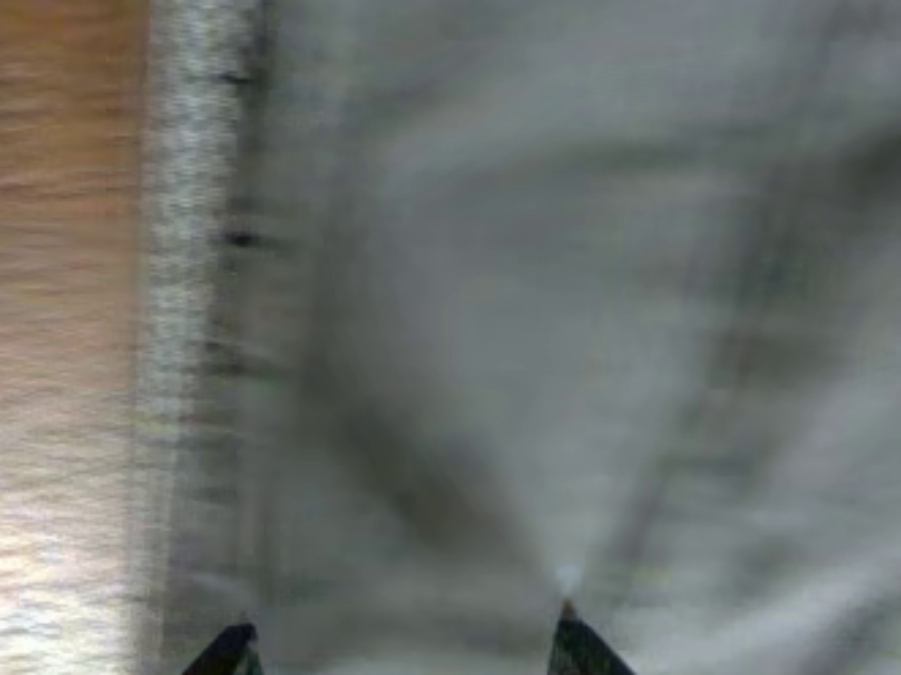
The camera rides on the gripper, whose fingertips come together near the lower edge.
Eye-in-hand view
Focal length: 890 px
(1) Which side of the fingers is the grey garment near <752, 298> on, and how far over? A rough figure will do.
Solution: Right: 41 mm
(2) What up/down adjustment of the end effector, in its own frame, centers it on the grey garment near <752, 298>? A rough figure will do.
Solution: Up: 33 mm
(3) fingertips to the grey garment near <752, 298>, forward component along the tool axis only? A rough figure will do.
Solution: 26 mm
